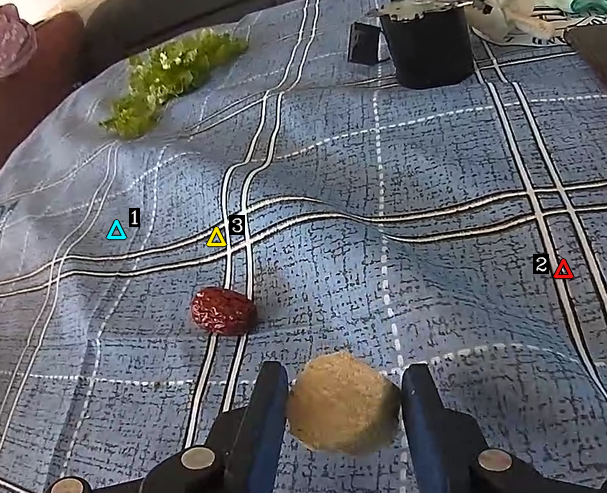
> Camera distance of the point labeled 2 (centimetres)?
14.5 centimetres
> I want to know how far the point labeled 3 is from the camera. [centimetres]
23.1 centimetres
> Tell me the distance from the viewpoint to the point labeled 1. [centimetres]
28.6 centimetres
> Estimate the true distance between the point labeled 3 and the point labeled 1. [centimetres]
10.0 centimetres
